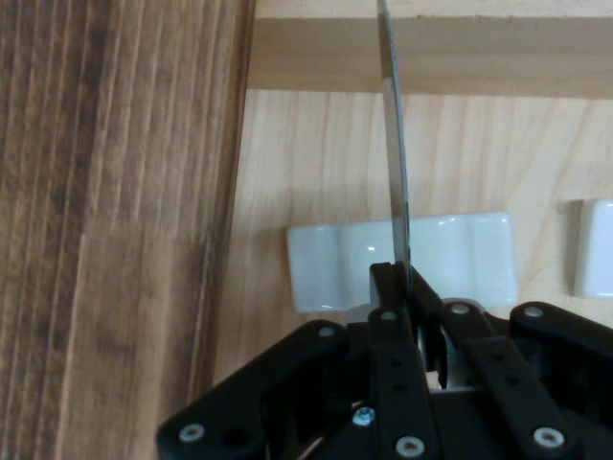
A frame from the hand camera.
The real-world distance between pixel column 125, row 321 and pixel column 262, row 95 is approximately 15.5 centimetres.
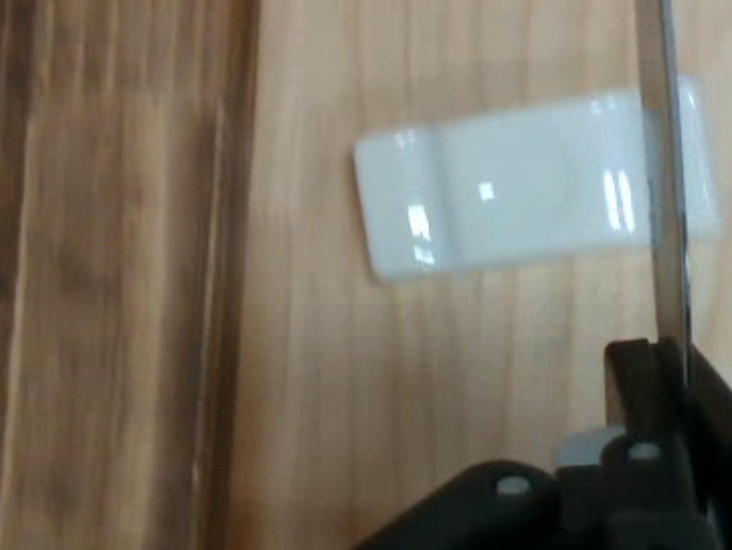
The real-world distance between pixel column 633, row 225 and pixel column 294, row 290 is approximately 10.7 centimetres.
